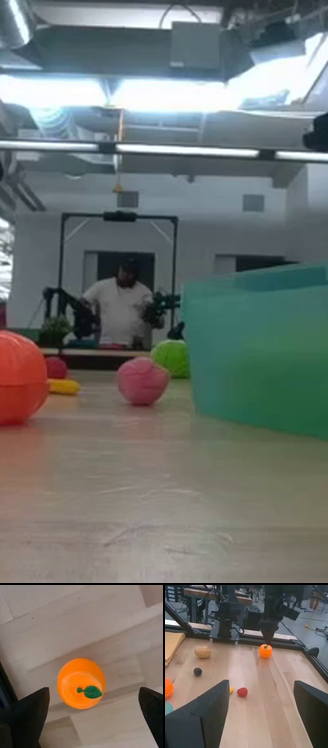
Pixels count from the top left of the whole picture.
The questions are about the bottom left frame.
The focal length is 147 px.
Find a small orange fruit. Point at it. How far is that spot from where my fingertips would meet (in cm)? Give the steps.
Where the fingertips would meet: pixel (92, 693), depth ≈ 11.0 cm
Small orange fruit: pixel (82, 684), depth ≈ 13.0 cm
Ahead = object depth − fingertip depth = 13.0 − 11.0 = 2.0 cm
Right of the fingertips ≈ -0.7 cm
Down from the fingertips ≈ -0.5 cm
Distance = √(ahead² + right² + down²) = √(2.0² + (-0.7)² + (-0.5)²) = 2.2 cm
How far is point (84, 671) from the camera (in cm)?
13.0
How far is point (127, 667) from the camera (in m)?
0.163
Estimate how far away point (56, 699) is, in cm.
17.1
